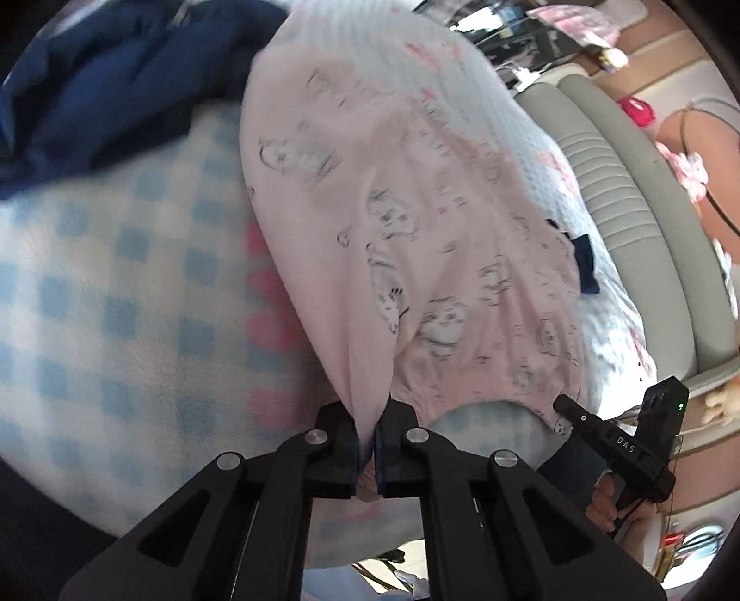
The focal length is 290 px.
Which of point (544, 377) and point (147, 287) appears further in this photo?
point (544, 377)

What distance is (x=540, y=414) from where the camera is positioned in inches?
8.34

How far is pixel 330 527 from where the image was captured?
3.93 inches

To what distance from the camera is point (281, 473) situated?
0.201ft

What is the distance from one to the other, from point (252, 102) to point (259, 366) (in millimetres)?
149

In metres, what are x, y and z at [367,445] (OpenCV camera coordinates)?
(0.001, 0.048, 0.090)

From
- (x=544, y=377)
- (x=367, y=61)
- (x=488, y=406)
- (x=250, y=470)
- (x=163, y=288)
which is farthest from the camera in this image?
(x=367, y=61)

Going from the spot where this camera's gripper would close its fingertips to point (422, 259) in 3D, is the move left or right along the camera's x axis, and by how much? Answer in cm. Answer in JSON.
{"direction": "right", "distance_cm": 3.3}

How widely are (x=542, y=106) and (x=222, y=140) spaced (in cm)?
148.0

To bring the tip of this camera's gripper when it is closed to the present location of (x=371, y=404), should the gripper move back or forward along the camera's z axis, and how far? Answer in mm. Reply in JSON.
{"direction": "back", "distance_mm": 35}

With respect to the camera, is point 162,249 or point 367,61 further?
point 367,61

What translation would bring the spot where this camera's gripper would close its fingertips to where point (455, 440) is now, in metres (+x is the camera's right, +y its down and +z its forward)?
(0.057, 0.048, 0.025)

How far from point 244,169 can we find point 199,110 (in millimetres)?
61

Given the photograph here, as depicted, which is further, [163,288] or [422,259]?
[422,259]

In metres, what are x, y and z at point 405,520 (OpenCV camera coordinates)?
(0.022, 0.115, 0.121)

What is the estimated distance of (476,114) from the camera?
0.50m

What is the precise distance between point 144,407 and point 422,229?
0.560 ft

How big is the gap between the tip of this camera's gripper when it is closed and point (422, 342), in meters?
0.04

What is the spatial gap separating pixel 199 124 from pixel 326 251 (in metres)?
0.11

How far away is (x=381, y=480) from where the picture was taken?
0.219ft

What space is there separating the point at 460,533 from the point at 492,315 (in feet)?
0.56

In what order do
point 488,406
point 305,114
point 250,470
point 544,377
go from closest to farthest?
point 250,470 → point 305,114 → point 488,406 → point 544,377

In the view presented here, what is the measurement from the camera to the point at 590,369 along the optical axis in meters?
0.33

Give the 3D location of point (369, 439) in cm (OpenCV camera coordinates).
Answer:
(0.2, 4.6, 9.1)

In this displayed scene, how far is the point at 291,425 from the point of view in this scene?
10.5 centimetres

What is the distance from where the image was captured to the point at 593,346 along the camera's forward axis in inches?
13.87

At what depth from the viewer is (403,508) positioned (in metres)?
0.12
